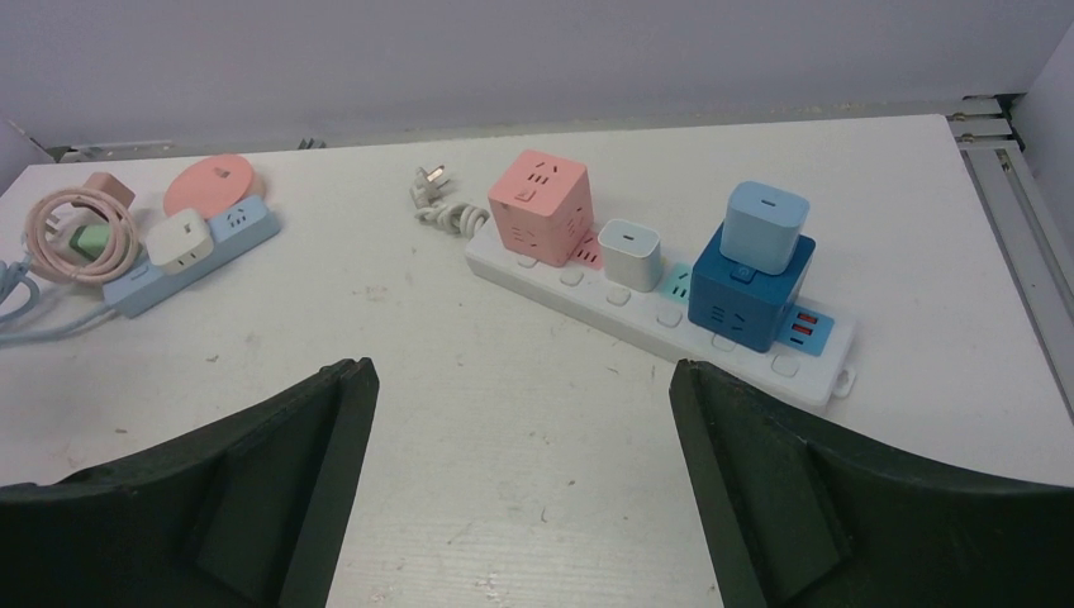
Question: Would pushing the pink cube at x=538, y=195 to the left, as seen from the camera, move it toward the dark blue cube at x=740, y=298?
Answer: No.

Question: Which way should the wrist shift in the image, right or left, to go from hovering above the dark blue cube at x=740, y=298 to hovering above the pink cube at x=538, y=195?
Answer: Left.

